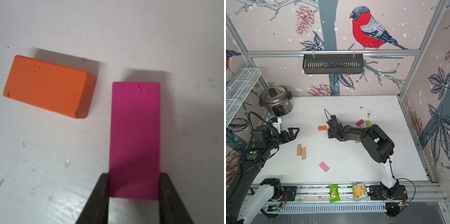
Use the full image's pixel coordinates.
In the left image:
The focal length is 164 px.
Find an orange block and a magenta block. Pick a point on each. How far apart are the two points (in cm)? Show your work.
Orange block: pixel (49, 87), depth ≈ 10.7 cm
Magenta block: pixel (135, 136), depth ≈ 9.1 cm
Offset across the image ≈ 6.2 cm
Depth offset = 10.7 − 9.1 = 1.6 cm
Total distance = √(offset across the image² + depth offset²) = √(6.2² + 1.6²) = 6.4 cm
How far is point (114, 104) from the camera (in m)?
0.094
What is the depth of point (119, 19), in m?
0.121
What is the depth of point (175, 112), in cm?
10.6
